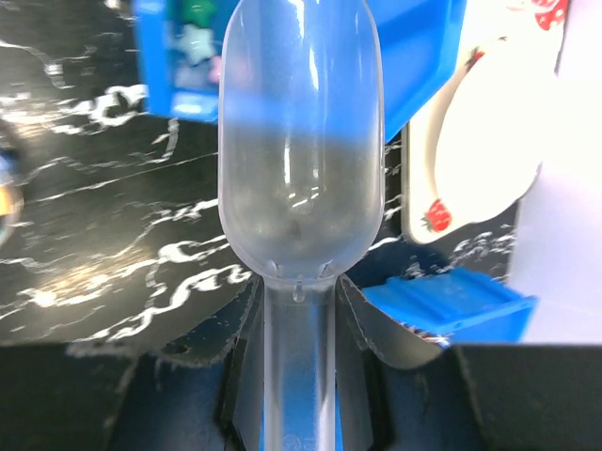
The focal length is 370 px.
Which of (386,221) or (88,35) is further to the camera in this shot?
(386,221)

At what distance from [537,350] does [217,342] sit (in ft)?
0.203

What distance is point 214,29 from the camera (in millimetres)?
246

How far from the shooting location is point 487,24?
404 millimetres

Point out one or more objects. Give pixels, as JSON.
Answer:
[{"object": "clear plastic scoop", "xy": [301, 160]}]

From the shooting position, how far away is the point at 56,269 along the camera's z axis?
0.281 meters

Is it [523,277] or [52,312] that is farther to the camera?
[523,277]

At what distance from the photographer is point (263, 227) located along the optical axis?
0.415ft

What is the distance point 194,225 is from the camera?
325 mm

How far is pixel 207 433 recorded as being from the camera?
6.0 cm

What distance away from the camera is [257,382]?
98mm

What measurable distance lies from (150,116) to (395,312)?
309 millimetres

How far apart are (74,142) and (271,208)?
205 mm

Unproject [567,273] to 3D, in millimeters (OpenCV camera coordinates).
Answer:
(411, 69, 569)

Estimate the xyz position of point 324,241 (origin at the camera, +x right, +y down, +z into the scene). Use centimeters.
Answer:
(0.7, 0.4, 12.6)

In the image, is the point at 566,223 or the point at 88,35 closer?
the point at 88,35

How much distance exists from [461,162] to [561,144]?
19.7 cm

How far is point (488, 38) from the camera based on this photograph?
1.356 feet
